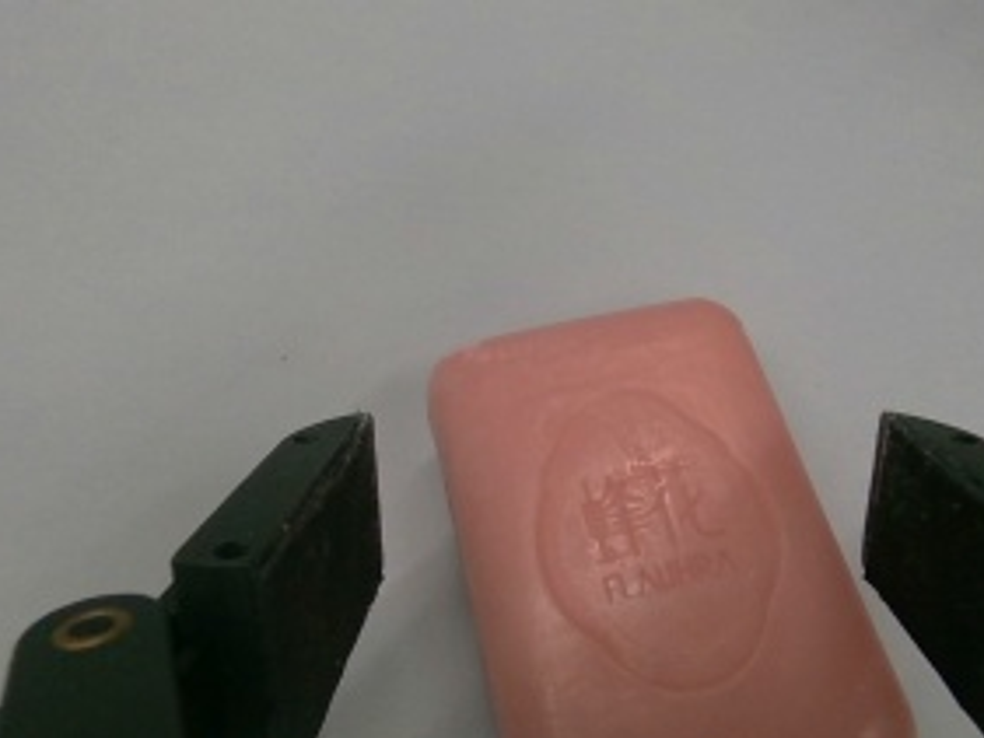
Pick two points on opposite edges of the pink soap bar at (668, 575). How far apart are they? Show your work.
Physical span ≈ 5.0 cm
Edge pixels: (478, 617), (830, 540)
Span in the image = √((830 - 478)² + (617 - 540)²) = 360 px
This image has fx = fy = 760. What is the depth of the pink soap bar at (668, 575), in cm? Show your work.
Distance = focal length × physical span / span in the image = 760 × 5.0 / 360 = 10.6 cm
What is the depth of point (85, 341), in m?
0.151
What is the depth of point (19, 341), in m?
0.151
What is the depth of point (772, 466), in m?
0.109
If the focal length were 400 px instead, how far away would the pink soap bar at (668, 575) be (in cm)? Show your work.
Distance = focal length × physical span / span in the image = 400 × 5.0 / 360 = 5.6 cm
